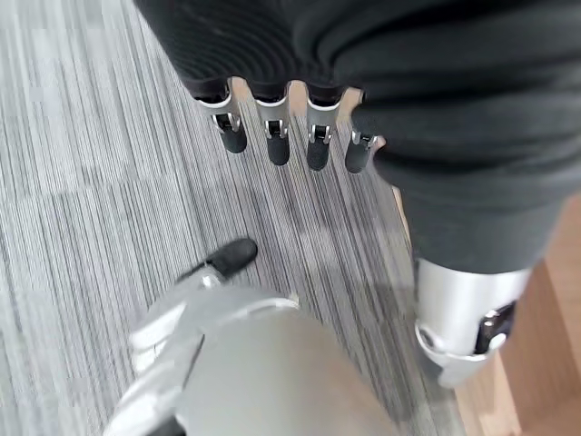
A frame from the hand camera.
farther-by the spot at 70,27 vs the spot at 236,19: 55.4 cm
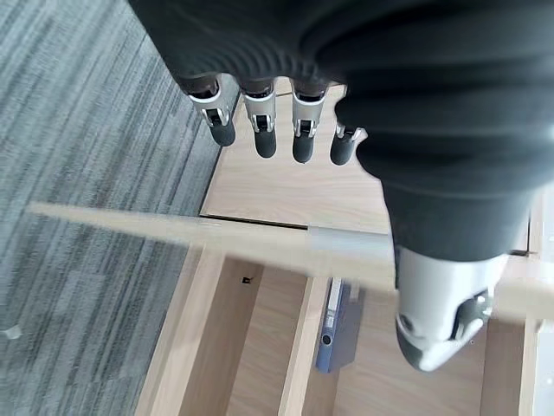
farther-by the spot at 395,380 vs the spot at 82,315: 12.0 cm
